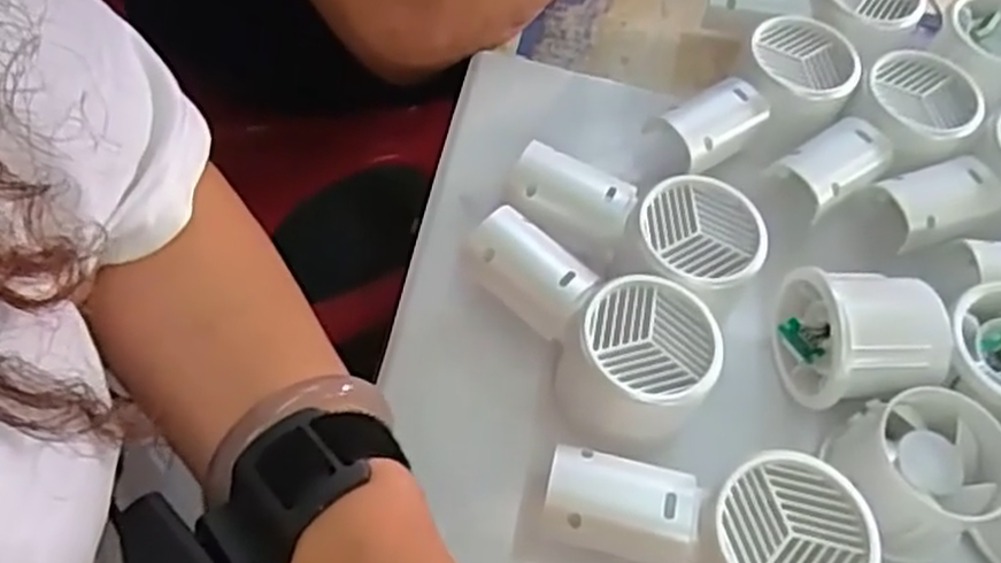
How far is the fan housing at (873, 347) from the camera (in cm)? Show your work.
Endpoints: (771, 340), (952, 340)
True size ≈ 7.6 cm
Size in the image = 952 − 771 = 181 px
Focal length ≈ 870 px
Depth = focal length × true size ÷ size in the image = 870 × 7.6 ÷ 181 = 36.5 cm
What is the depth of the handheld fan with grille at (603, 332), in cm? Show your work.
Endpoints: (467, 249), (721, 369)
True size ≈ 11.8 cm
Size in the image = √((721 − 467)² + (369 − 249)²) = 281 px
Depth = focal length × true size ÷ size in the image = 870 × 11.8 ÷ 281 = 36.5 cm
